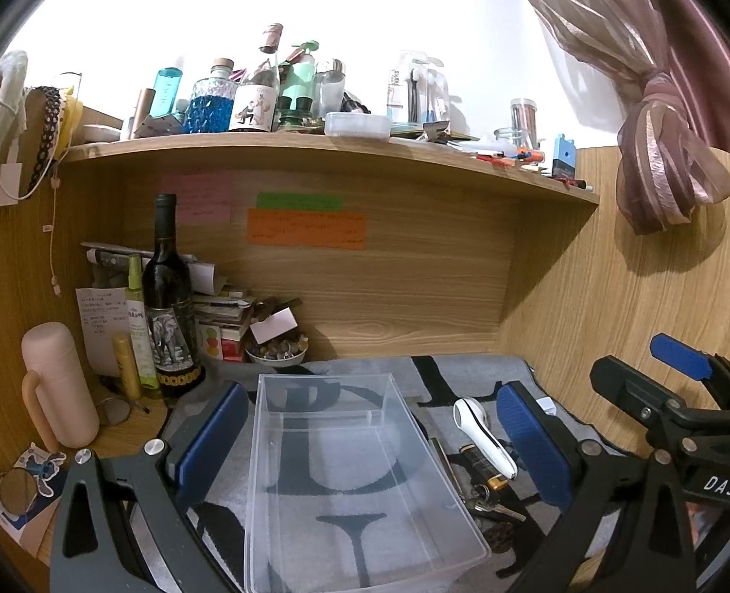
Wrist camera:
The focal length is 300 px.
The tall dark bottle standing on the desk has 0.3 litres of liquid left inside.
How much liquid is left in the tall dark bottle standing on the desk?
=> The tall dark bottle has 0.3 litres of liquid left in it.
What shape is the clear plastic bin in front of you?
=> It is rectangular with rounded corners.
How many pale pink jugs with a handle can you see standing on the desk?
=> Just one
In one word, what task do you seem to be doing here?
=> Tidying
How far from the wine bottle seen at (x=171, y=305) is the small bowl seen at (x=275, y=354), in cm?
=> 18.9
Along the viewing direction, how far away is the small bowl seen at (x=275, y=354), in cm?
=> 45.1
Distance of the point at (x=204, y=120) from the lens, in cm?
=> 26.3
